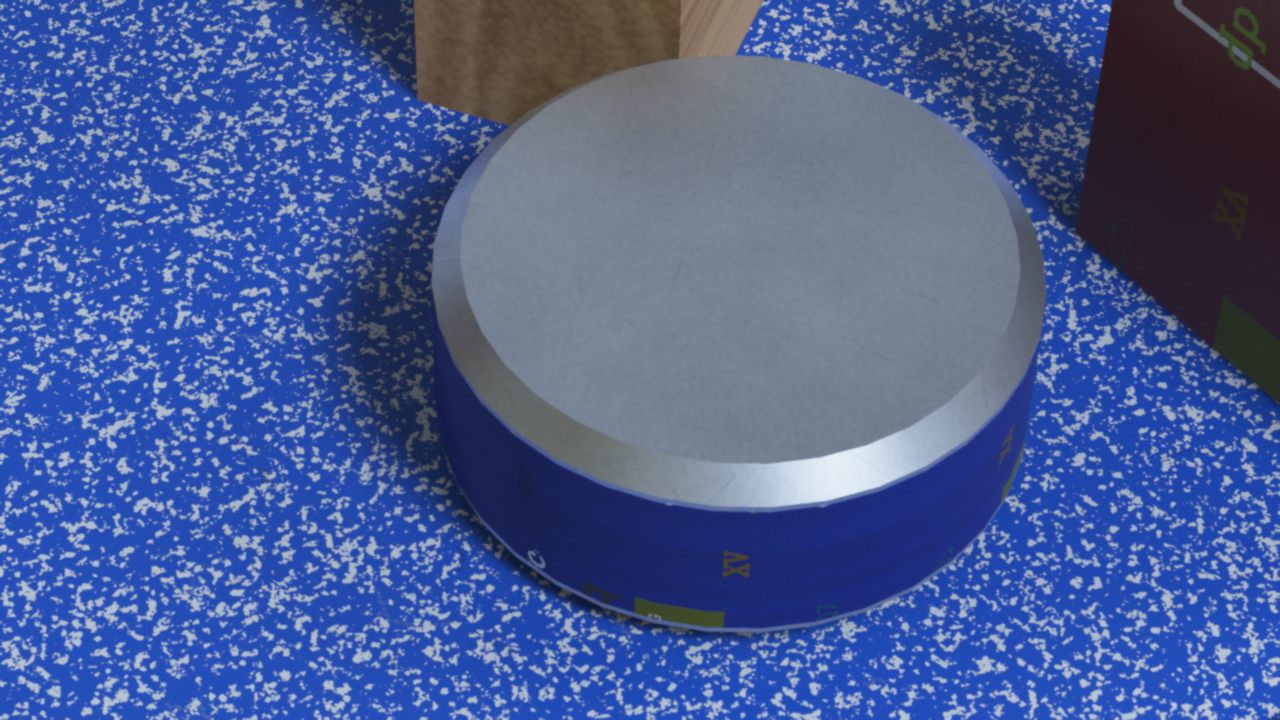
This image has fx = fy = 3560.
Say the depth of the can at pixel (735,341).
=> roughly 47.8 centimeters
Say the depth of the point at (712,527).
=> roughly 46.8 centimeters
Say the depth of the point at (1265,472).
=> roughly 51.1 centimeters
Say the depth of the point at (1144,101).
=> roughly 51.0 centimeters
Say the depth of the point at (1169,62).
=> roughly 50.1 centimeters
